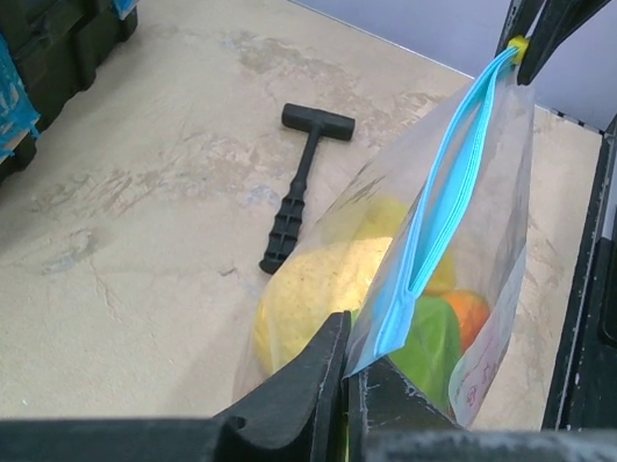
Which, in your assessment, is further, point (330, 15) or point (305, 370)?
point (330, 15)

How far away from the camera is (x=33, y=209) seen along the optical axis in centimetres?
41.4

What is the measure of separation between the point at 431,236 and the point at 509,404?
267 millimetres

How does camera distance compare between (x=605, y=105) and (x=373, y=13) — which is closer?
(x=605, y=105)

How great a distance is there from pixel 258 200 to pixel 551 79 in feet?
1.512

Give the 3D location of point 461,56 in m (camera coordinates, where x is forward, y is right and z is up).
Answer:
(0.693, 0.218, 0.248)

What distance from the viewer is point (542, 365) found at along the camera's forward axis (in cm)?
36.4

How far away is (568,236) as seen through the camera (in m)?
0.464

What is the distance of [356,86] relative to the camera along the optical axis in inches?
23.18

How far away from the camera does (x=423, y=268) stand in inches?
4.78

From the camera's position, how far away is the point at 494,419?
33.1cm

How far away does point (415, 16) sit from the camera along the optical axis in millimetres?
694

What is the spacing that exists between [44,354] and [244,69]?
37.0cm

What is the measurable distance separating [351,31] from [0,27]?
442mm

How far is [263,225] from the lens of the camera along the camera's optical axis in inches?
16.81

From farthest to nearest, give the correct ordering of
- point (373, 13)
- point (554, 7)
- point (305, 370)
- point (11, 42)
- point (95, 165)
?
point (373, 13)
point (95, 165)
point (11, 42)
point (554, 7)
point (305, 370)

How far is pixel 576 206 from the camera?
494mm

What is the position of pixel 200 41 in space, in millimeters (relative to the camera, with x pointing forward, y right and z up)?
(609, -123, 220)

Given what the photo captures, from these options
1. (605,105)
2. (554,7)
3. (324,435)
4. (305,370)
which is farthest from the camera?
(605,105)

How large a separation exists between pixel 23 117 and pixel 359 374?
0.349 metres

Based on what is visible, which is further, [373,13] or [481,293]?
[373,13]

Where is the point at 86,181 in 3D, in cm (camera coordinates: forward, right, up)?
(43.9, -18.0, 4.0)

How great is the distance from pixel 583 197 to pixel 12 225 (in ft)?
1.721
